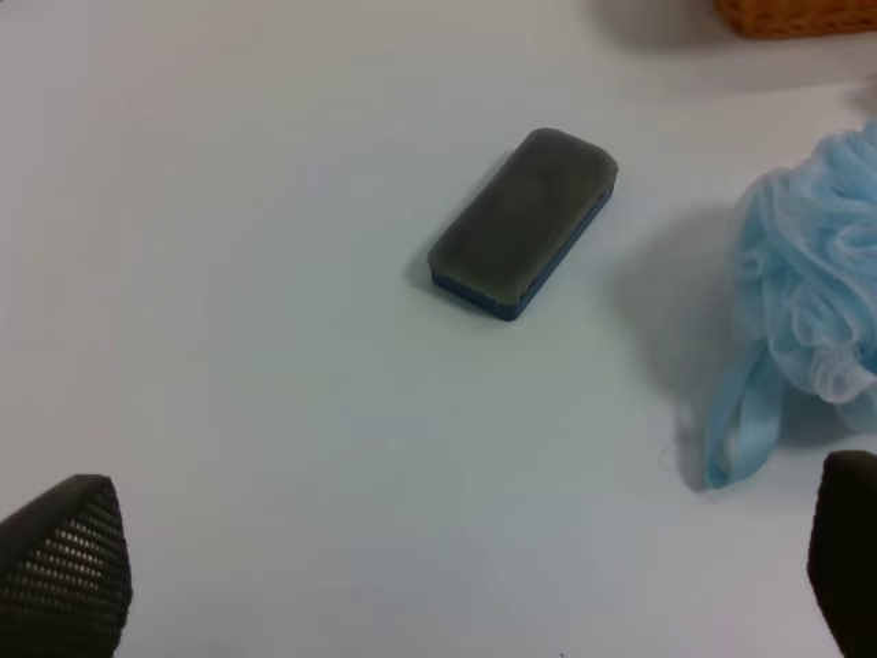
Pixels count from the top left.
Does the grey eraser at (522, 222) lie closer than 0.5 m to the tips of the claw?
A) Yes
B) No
A

